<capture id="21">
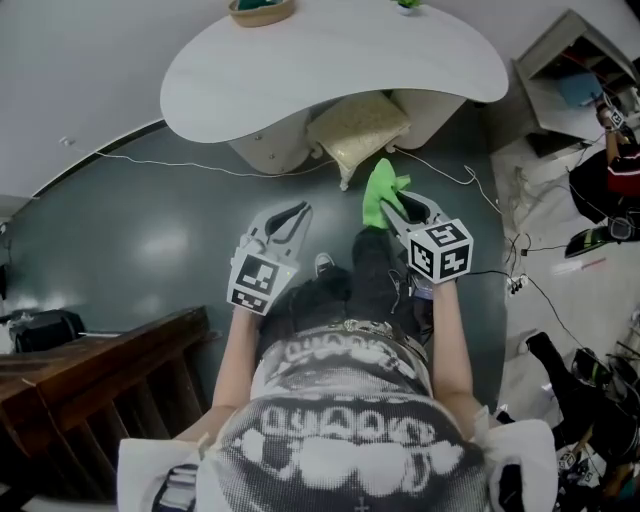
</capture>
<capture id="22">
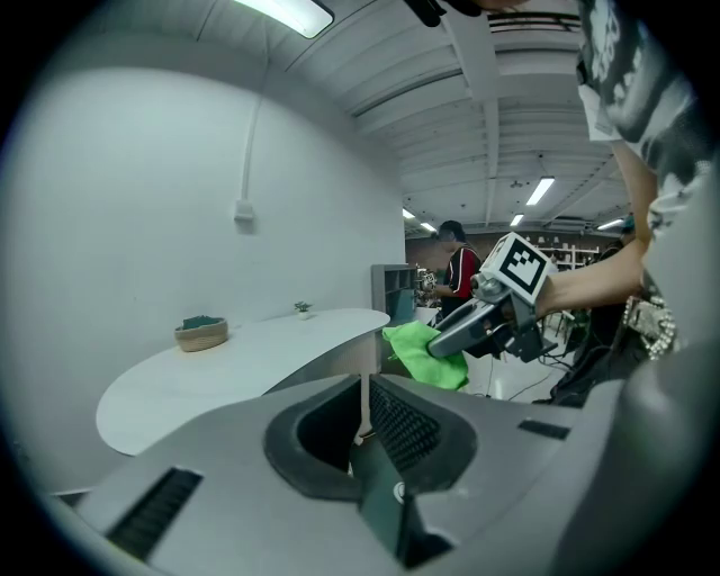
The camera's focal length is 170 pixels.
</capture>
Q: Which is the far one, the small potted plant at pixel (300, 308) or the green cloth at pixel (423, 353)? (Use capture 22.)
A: small potted plant
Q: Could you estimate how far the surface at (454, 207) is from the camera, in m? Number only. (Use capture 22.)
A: 3.91
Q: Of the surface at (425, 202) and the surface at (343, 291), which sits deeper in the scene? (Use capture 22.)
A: surface at (425, 202)
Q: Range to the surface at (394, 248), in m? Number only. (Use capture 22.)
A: 2.02
